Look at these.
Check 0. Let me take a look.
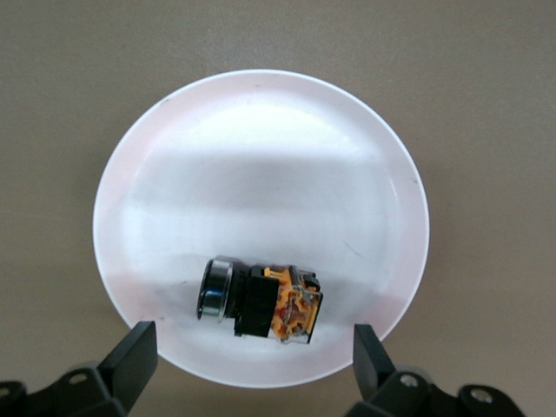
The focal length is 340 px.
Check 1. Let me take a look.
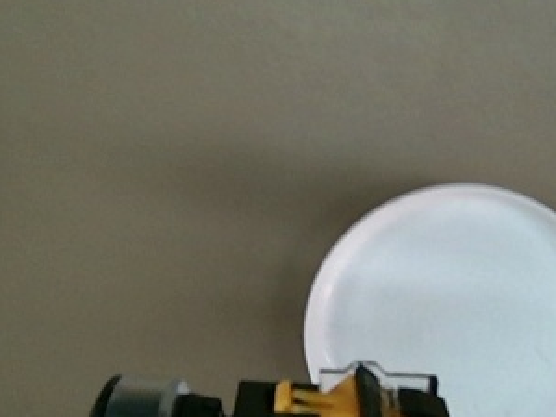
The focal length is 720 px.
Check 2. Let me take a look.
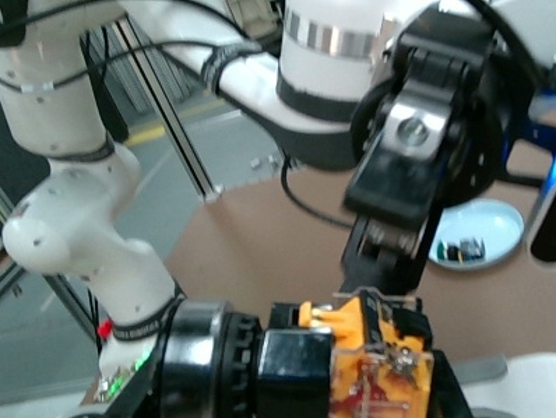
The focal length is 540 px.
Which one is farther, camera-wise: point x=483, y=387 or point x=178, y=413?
Point x=483, y=387
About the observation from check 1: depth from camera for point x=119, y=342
About 18.5 inches
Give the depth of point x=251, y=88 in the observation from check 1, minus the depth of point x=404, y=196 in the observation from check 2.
8.0 inches
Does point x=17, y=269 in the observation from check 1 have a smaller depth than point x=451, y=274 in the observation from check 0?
No
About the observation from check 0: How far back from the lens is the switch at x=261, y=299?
About 7.2 inches
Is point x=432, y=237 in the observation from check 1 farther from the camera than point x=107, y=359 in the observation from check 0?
Yes
